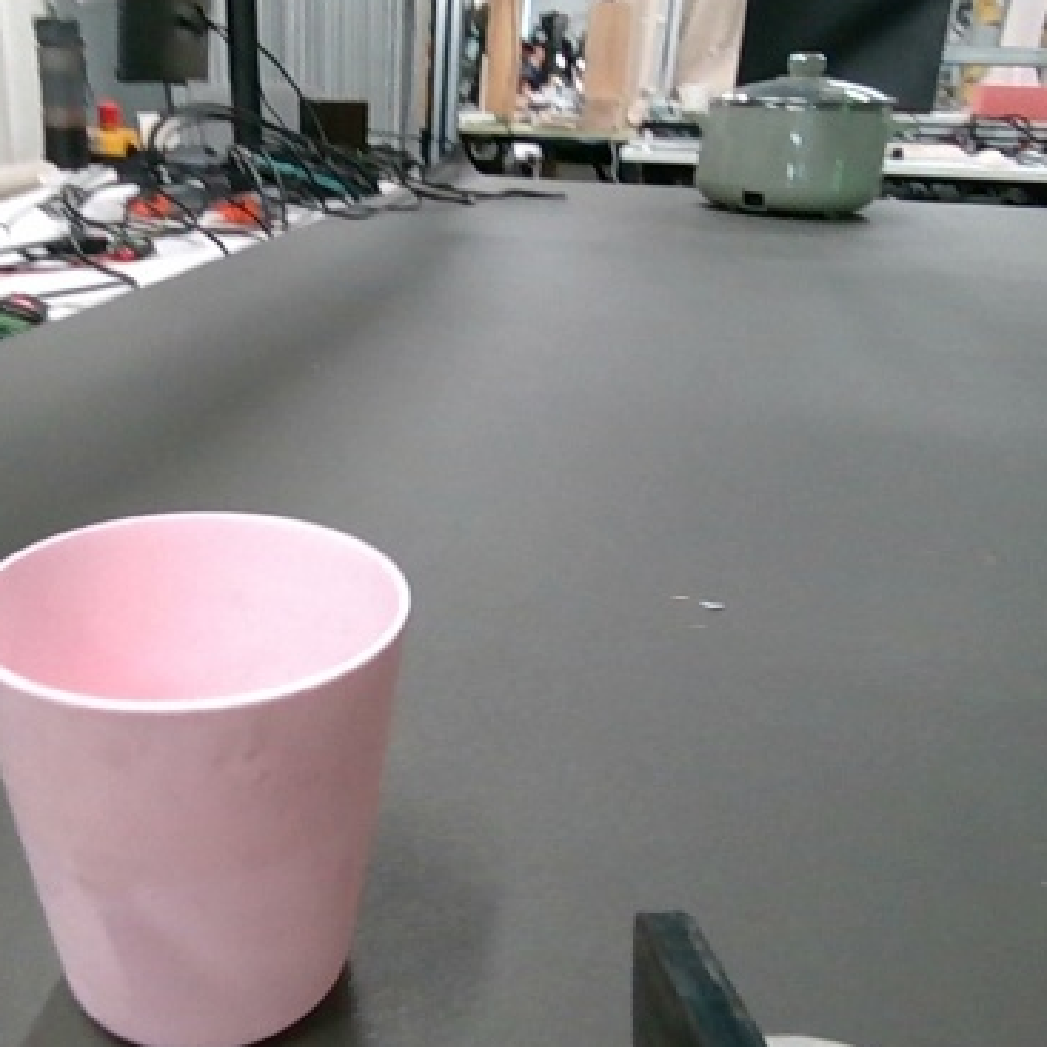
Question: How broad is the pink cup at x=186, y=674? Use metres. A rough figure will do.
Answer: 0.07 m

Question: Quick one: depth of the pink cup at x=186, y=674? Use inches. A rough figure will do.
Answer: 9 in

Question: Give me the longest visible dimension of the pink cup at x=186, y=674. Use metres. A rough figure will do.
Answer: 0.10 m

